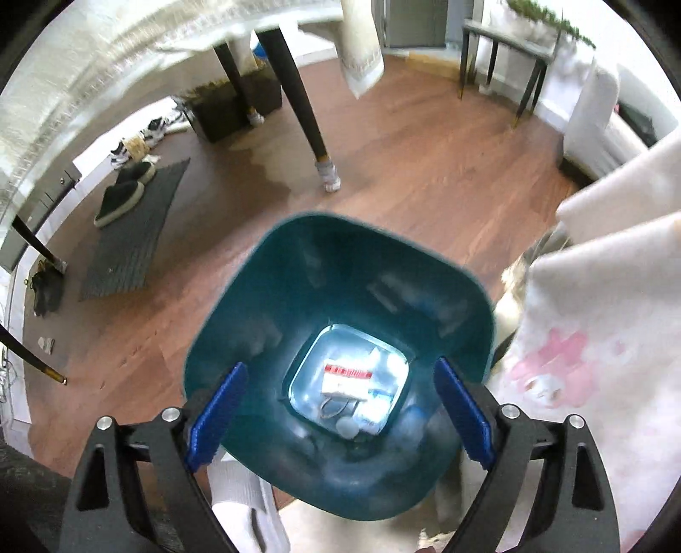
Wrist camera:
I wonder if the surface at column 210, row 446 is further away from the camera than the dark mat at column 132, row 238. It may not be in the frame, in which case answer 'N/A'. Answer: No
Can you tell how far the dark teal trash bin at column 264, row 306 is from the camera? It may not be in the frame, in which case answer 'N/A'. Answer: Roughly 0.285 m
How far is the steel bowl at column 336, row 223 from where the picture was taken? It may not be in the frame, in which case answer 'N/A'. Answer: N/A
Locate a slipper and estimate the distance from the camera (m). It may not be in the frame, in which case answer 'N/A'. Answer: column 238, row 489, 0.332 m
